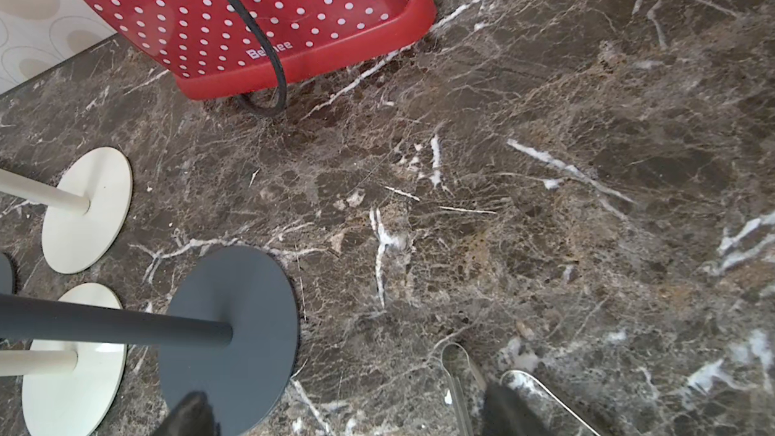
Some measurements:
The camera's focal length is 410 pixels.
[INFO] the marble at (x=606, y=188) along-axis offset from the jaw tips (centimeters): 17.4
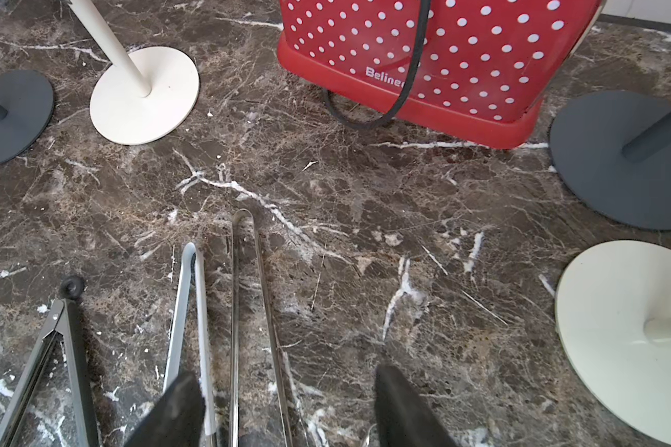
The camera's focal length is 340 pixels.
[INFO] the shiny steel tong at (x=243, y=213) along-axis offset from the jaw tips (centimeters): 24.1
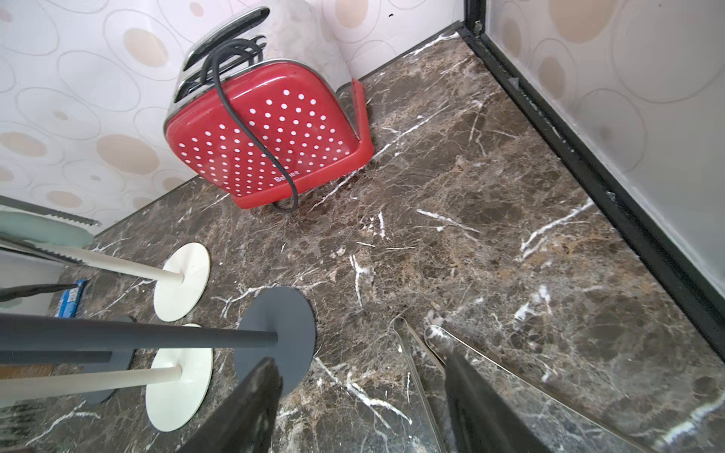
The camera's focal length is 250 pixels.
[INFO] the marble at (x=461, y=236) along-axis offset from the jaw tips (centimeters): 21.8
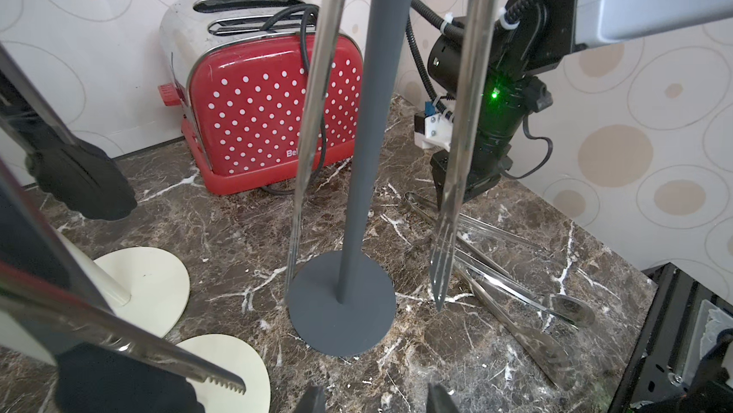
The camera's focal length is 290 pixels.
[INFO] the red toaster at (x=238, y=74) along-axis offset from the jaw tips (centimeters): 31.7
